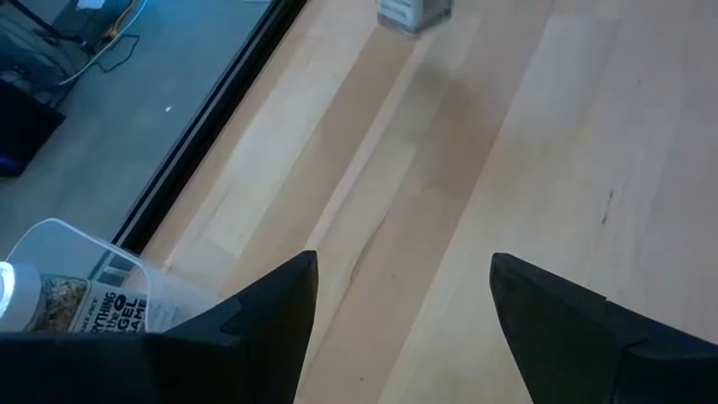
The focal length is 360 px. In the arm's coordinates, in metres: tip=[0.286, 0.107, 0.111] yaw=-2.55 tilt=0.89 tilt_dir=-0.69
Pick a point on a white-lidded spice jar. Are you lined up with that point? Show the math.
White-lidded spice jar: pixel (58, 303)
Spot straight below the gripper: (448, 330)
Offset right in the image ≈ -0.194 m
Offset up in the image ≈ 0.010 m
Image right, in the arm's axes = (cos(yaw), sin(yaw)) = (cos(-2.55), sin(-2.55)) = (-0.830, -0.558)
Image up, in the arm's axes = (-sin(yaw), cos(yaw)) = (0.558, -0.830)
Move = offset right * image right + offset up * image up = -0.194 * (-0.830, -0.558) + 0.010 * (0.558, -0.830) = (0.167, 0.100) m
New position = tip + move = (0.286, 0.107) + (0.167, 0.100) = (0.453, 0.207) m
Length of the move = sqrt(0.167^2 + 0.100^2) = 0.195 m
Lined up (within 0.02 m)? 0.195 >= 0.02, so no
